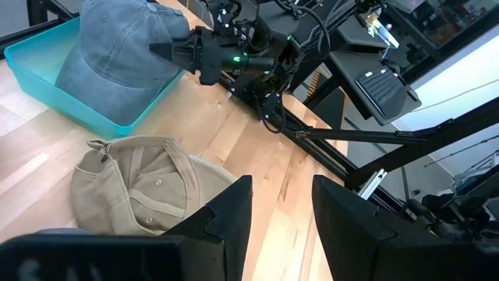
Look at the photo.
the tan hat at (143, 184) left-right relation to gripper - Left
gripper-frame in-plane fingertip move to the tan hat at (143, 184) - Left 0.18 m, down 0.14 m
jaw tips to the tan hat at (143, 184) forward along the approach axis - 0.24 m
